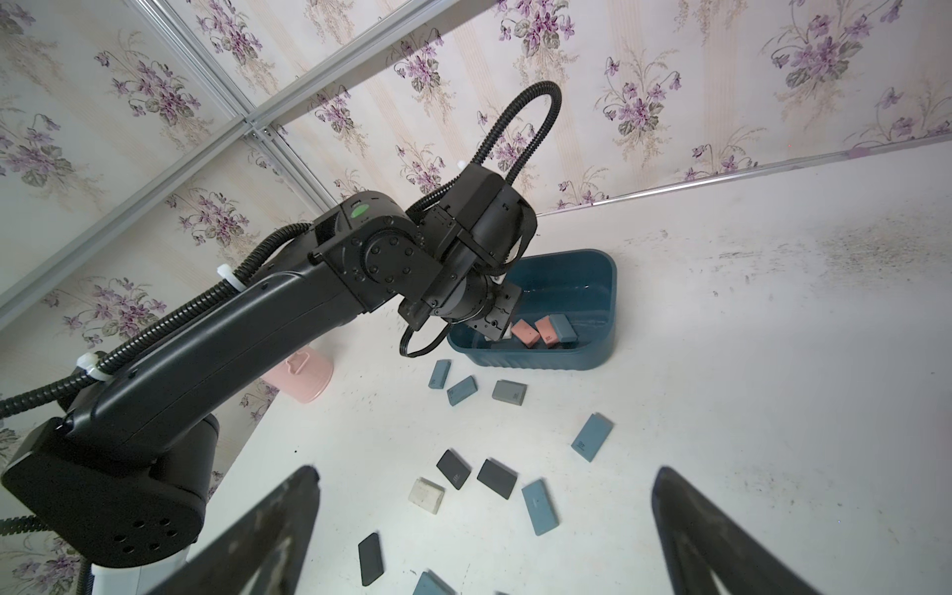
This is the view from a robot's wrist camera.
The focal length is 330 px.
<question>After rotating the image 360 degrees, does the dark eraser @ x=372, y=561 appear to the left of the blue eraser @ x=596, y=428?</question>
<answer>yes</answer>
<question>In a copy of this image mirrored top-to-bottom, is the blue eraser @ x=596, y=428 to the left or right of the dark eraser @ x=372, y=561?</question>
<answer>right</answer>
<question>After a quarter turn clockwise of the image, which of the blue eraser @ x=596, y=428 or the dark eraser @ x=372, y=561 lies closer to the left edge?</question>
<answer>the dark eraser</answer>
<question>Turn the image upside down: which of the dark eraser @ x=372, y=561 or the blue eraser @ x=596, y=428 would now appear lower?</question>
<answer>the blue eraser</answer>
